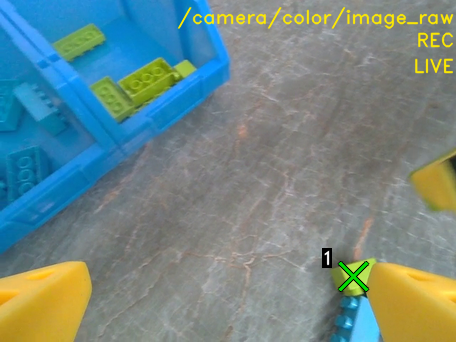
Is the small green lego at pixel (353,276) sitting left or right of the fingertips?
right

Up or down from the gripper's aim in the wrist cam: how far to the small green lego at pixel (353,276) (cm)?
down 11.0

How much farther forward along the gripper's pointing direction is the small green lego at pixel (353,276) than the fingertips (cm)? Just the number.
10.5

